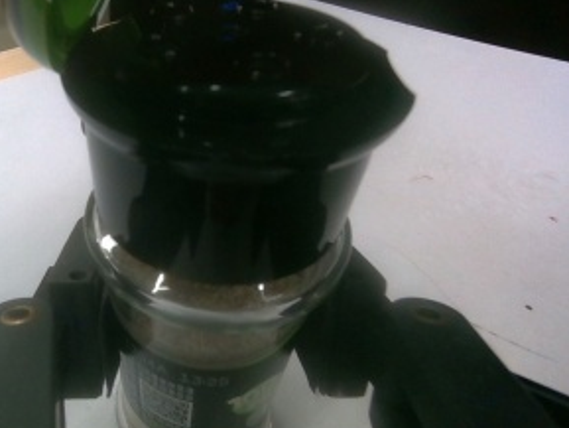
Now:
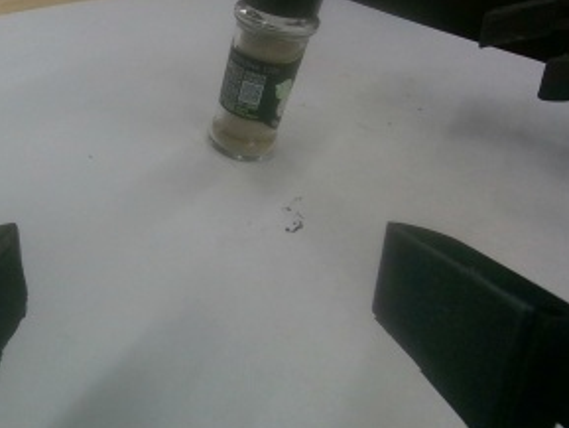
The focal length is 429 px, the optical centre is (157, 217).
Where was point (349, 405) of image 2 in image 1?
out of view
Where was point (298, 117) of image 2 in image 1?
hidden
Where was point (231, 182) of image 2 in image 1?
out of view
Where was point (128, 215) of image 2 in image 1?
out of view
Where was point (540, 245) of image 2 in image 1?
out of view
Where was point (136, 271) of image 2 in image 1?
out of view
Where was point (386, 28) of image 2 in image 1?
[483, 70]
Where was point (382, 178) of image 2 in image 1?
out of view
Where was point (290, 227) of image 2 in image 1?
out of view
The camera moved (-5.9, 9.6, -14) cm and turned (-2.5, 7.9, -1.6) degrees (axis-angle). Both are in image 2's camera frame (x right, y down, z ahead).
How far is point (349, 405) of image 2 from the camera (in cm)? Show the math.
In image 1: out of view, so can't triangulate
Depth ≈ 15.1 cm
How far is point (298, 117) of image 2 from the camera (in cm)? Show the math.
In image 1: hidden, so can't triangulate
Depth ≈ 29.9 cm
